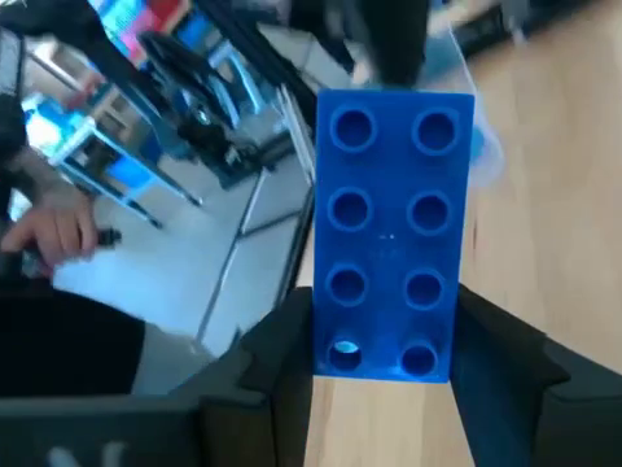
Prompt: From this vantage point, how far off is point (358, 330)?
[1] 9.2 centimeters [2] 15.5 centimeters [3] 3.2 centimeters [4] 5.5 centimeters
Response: 1

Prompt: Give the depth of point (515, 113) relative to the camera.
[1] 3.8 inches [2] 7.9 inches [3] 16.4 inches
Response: 3

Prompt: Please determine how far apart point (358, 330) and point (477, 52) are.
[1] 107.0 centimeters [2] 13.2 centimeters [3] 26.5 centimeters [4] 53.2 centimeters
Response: 4

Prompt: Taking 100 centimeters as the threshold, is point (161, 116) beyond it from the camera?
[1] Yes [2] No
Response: 2

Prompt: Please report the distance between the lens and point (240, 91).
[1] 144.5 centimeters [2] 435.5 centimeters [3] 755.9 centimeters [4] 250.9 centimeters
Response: 4

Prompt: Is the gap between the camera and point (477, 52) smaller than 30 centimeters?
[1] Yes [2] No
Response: 2

